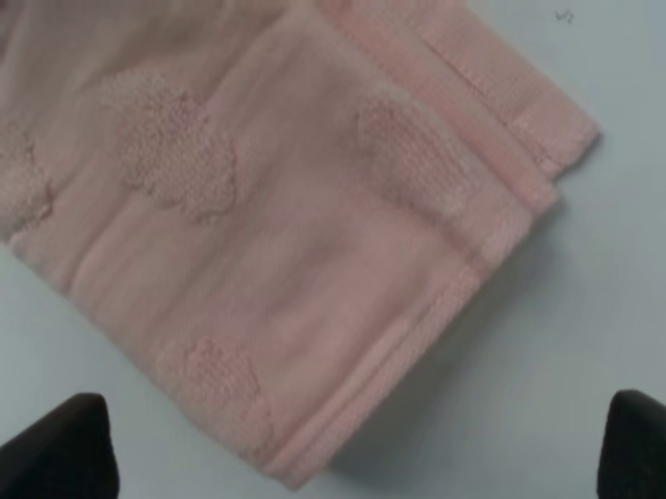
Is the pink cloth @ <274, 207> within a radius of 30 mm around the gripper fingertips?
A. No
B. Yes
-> A
